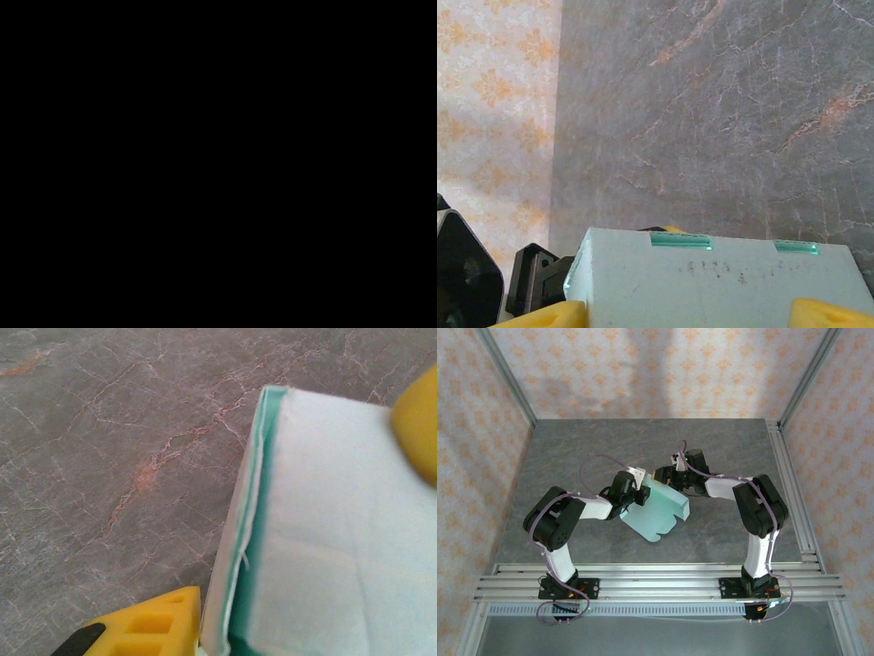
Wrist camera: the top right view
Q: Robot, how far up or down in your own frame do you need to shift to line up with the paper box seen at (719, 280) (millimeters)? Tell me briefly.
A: Go 3 millimeters up.
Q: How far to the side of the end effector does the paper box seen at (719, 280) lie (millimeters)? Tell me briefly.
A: It's 8 millimeters right.
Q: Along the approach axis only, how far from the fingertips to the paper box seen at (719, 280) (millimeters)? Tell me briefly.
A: Looks like 10 millimeters.
